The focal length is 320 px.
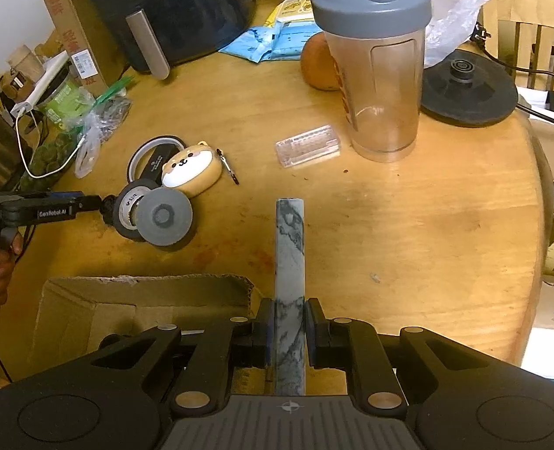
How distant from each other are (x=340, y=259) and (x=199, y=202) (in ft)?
0.565

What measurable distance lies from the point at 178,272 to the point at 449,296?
0.847 ft

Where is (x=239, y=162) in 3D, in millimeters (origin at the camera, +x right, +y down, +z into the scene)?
(-43, -72, 375)

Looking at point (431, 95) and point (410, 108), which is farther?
point (431, 95)

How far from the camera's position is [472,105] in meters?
0.302

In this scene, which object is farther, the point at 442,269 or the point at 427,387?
the point at 442,269

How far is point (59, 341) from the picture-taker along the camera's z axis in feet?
0.895

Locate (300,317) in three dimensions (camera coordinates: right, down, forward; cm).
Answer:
(0.9, 3.5, 12.1)

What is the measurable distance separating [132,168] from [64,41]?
343 mm

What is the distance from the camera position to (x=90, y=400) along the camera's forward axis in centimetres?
5.0

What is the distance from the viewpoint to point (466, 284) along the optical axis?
23.9 cm

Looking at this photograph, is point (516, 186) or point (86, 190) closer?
point (516, 186)

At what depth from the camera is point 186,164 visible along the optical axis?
335mm

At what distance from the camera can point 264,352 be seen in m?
0.094

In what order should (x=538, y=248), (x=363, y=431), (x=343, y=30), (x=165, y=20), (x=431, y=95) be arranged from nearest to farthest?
(x=363, y=431)
(x=343, y=30)
(x=538, y=248)
(x=431, y=95)
(x=165, y=20)

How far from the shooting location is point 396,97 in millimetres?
244

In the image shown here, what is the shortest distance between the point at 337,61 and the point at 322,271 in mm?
178

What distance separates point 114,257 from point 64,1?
464 mm

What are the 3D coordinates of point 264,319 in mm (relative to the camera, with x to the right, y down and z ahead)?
(-4, 32, 108)

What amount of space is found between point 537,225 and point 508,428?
0.286 meters

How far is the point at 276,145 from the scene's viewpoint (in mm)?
361

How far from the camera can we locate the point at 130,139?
47.5 cm

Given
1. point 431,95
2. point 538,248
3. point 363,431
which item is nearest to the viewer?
point 363,431
